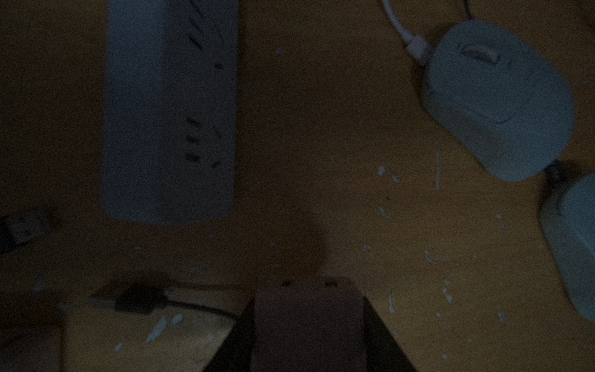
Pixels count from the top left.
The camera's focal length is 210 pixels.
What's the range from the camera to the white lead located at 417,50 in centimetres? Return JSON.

{"answer_cm": 12.6}

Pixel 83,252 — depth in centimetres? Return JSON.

{"answer_cm": 9.9}

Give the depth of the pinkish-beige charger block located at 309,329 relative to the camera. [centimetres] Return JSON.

{"answer_cm": 7.2}

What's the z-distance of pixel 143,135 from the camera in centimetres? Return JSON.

{"answer_cm": 6.6}

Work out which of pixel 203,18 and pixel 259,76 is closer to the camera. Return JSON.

{"answer": "pixel 203,18"}

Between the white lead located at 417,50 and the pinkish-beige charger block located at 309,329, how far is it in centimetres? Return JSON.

{"answer_cm": 15.0}

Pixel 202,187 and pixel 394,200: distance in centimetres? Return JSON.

{"answer_cm": 10.6}

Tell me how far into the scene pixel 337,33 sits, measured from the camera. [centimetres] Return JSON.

{"answer_cm": 12.2}

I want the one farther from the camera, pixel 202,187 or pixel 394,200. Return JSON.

{"answer": "pixel 394,200"}

